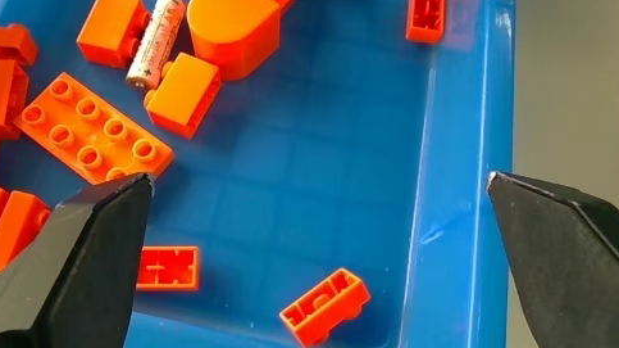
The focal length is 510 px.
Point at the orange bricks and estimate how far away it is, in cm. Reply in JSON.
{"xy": [91, 129], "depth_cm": 19.6}
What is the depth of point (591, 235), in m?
0.07
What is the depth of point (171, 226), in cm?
19.3
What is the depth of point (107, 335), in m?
0.08
